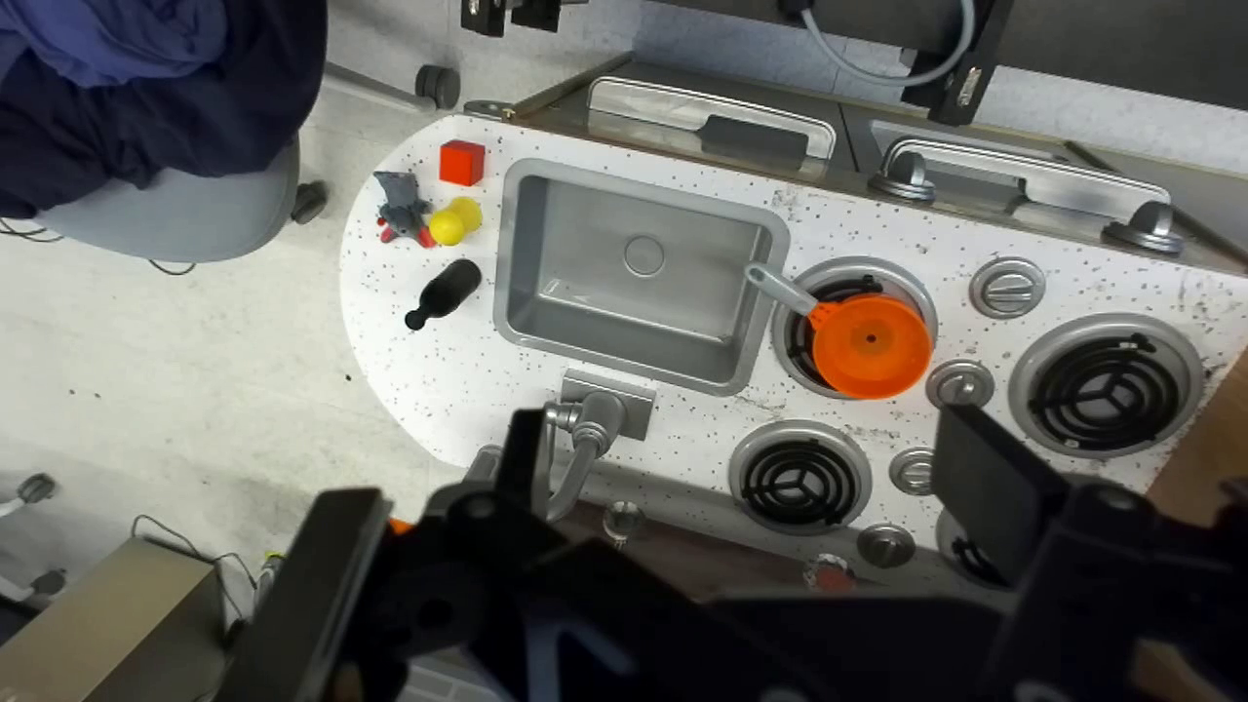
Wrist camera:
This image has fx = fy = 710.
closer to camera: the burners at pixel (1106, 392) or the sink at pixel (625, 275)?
the burners
